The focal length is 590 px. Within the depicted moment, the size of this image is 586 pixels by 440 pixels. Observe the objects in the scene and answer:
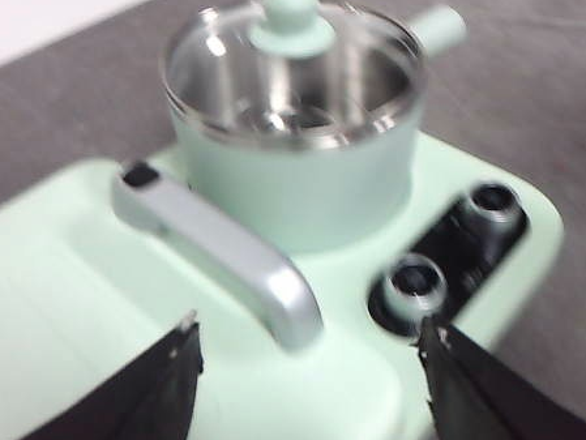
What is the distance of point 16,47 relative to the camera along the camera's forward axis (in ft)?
2.151

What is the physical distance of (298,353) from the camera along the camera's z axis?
0.278 m

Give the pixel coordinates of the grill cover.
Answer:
(29, 324)

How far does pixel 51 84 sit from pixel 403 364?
482 mm

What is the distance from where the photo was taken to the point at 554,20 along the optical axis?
66.6cm

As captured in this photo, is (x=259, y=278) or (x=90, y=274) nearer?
(x=259, y=278)

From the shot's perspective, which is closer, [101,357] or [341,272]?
[101,357]

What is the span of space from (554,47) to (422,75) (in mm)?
367

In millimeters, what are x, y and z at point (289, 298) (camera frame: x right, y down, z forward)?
(-2, 35, 263)

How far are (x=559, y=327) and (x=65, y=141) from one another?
1.432ft

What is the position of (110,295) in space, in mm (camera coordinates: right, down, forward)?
(-93, 39, 310)

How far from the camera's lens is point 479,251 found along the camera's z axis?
0.355 metres

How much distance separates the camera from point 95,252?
33.1 centimetres

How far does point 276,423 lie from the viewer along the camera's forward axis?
25.6 centimetres

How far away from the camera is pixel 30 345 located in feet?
0.955

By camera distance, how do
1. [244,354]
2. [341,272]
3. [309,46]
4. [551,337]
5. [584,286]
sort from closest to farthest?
[244,354], [309,46], [341,272], [551,337], [584,286]

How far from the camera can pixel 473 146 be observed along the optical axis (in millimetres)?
517

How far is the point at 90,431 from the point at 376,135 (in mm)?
251
